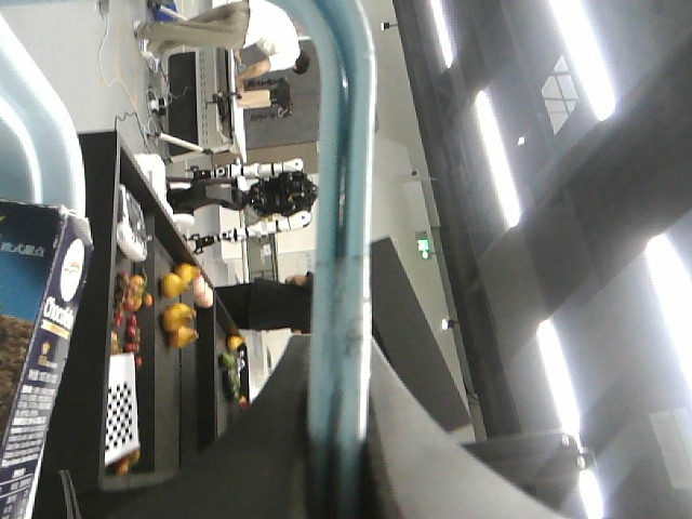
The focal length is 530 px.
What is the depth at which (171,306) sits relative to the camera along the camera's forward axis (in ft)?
6.216

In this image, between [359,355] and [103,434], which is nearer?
[359,355]

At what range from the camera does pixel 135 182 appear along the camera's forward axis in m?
1.455

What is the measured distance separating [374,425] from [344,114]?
48 mm

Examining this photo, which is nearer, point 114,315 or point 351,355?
point 351,355

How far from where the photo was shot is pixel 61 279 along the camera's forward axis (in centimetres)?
22.0

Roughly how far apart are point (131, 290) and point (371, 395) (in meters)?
1.478

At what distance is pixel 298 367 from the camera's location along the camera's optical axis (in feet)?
0.310

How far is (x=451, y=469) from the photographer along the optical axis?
67mm

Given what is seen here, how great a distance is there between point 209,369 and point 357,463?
2.278 m

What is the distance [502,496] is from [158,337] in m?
1.807

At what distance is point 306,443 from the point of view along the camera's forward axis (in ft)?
0.236

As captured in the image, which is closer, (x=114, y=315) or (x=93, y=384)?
(x=93, y=384)

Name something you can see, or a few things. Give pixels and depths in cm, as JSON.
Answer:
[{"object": "blue handle", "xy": [344, 162], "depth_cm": 8.7}]

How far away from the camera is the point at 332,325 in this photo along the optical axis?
0.097 meters

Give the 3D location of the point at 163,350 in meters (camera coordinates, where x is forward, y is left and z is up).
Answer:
(1.781, 0.561, -0.381)

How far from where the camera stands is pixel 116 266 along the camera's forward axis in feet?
4.544

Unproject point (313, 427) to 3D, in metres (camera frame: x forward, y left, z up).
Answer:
(0.076, 0.003, -0.027)
